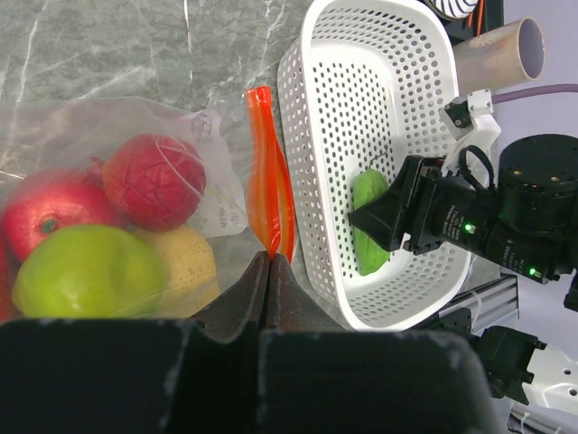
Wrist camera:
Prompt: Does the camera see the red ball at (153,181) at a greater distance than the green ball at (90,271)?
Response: Yes.

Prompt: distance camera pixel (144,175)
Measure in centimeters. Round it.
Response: 25 cm.

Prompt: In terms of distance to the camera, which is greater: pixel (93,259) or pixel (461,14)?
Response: Pixel (461,14).

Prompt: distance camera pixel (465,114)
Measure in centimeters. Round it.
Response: 32 cm.

